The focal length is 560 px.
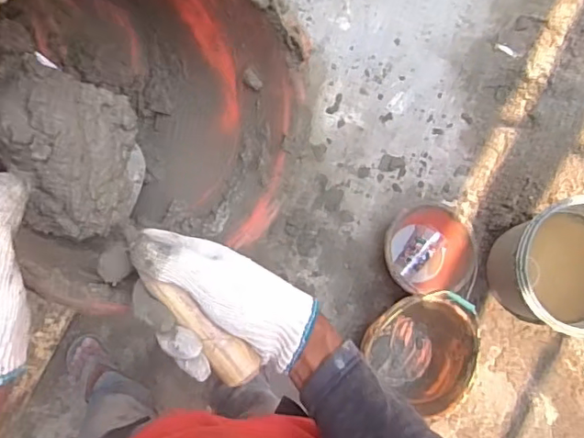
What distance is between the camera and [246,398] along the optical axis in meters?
0.89

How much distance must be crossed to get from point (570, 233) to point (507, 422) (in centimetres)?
53.8

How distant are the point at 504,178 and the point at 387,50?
18.51 inches

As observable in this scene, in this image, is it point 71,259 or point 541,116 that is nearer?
point 71,259

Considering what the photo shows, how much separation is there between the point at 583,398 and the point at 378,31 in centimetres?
114.0

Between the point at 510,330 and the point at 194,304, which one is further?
the point at 510,330

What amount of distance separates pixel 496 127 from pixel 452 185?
0.20m

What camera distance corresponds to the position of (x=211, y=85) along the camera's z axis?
54.7 centimetres

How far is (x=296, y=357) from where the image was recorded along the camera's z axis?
0.44 m

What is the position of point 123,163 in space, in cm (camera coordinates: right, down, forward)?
(-13.3, -4.3, 46.1)

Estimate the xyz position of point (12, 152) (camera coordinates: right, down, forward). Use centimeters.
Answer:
(-19.7, -4.5, 41.7)

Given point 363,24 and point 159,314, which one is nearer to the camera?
point 159,314

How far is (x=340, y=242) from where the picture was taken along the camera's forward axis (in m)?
1.47

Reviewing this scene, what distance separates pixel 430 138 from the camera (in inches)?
59.67

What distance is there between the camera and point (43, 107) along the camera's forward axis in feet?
1.35

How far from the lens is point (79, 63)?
0.55 m

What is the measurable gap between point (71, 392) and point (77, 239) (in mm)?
1057

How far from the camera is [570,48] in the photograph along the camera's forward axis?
1427 millimetres

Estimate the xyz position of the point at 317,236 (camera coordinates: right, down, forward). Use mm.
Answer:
(69, 49, 1468)

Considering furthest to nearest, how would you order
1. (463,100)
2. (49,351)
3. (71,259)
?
(463,100), (49,351), (71,259)

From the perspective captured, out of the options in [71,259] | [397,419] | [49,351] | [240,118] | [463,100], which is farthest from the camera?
[463,100]

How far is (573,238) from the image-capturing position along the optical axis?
1.34m

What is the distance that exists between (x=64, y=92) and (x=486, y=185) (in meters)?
1.27
